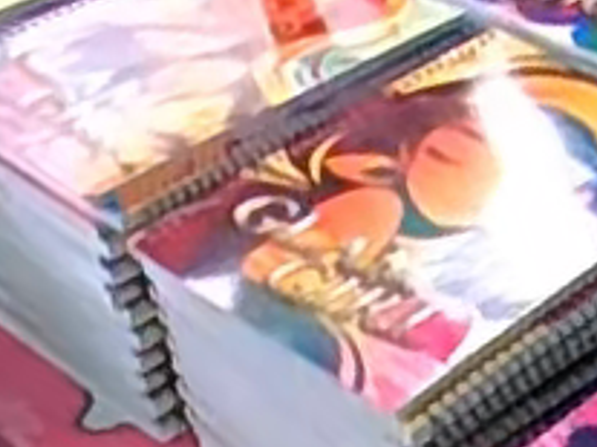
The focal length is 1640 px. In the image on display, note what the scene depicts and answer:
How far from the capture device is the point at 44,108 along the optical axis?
0.70 meters

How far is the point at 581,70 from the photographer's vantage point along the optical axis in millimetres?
679

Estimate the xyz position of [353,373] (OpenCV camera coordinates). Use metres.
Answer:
(0.018, 0.049, 0.540)

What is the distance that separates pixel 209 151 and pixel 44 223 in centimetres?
7.5

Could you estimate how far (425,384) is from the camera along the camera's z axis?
523 mm

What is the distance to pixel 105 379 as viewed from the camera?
70.8cm

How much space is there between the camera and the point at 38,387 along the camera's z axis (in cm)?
73.9

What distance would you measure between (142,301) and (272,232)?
0.08m

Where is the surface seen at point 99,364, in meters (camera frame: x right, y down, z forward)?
(-0.084, 0.060, 0.706)

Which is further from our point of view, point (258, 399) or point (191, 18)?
point (191, 18)

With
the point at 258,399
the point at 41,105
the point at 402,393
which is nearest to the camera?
the point at 402,393

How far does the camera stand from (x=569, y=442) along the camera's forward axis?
507 mm

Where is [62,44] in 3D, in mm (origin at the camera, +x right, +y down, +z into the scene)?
(-105, -80, 739)

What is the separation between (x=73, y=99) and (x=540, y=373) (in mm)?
249

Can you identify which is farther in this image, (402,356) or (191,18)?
(191,18)

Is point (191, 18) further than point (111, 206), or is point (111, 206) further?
point (191, 18)

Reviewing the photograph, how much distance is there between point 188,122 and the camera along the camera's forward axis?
2.222 feet

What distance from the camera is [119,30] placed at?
0.74 meters

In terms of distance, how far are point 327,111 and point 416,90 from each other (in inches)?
1.50

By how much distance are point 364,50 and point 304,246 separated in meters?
0.14

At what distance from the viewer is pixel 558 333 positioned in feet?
1.82

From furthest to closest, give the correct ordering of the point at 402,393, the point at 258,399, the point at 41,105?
the point at 41,105 > the point at 258,399 > the point at 402,393

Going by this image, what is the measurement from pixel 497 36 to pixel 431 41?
2.9cm
